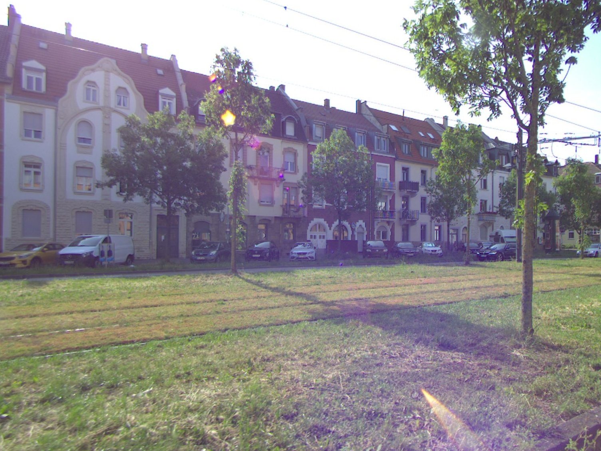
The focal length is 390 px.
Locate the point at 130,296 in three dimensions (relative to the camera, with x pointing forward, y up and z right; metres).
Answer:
(9.49, -1.61, -3.99)

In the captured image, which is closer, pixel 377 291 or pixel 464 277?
pixel 377 291

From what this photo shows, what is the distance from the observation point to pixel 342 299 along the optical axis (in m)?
9.07

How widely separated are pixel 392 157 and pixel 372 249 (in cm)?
1915

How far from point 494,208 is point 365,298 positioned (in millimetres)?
43824

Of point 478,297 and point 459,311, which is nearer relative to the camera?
point 459,311

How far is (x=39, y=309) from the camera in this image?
7.85 metres

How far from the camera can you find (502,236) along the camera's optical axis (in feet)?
136

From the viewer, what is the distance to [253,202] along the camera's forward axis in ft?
119

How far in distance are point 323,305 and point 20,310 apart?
19.1 ft

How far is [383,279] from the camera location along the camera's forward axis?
1295 centimetres

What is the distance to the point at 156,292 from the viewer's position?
10.3m

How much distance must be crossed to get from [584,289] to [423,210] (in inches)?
1554

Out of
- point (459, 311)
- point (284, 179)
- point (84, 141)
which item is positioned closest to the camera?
point (459, 311)

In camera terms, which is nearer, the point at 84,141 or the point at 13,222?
the point at 13,222

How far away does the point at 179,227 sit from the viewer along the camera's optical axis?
3378cm

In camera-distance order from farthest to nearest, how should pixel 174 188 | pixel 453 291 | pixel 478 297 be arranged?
pixel 174 188, pixel 453 291, pixel 478 297

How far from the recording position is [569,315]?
21.9 ft

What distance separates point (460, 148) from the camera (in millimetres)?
19851

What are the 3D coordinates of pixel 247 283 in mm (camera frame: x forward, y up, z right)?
(11941, -1686, -1596)

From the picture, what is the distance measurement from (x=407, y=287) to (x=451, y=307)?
3452 millimetres

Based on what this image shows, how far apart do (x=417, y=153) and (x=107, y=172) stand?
35.6m

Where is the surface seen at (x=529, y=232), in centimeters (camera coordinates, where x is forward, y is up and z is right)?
(487, -9, 293)
